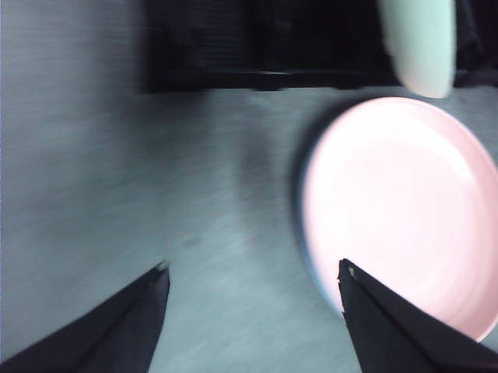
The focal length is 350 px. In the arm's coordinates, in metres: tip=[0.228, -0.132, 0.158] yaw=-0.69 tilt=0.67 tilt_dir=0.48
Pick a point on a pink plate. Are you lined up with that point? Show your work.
Pink plate: pixel (405, 217)
Where the gripper would land, going straight down: (199, 274)
Gap right in the picture ≈ 0.175 m
Gap up in the picture ≈ 0.047 m
Picture right, in the arm's axes = (cos(yaw), sin(yaw)) = (cos(-0.69), sin(-0.69)) = (0.771, -0.637)
Picture up, in the arm's axes = (-sin(yaw), cos(yaw)) = (0.637, 0.771)
Move = gap right × picture right + gap up × picture up = 0.175 × (0.771, -0.637) + 0.047 × (0.637, 0.771) = (0.165, -0.075) m
Goal = tip + move = (0.228, -0.132) + (0.165, -0.075) = (0.393, -0.207) m
Length of the move = √(0.165² + (-0.075)²) = 0.181 m
Lined up (within 0.02 m)? 0.181 ≥ 0.02, so no
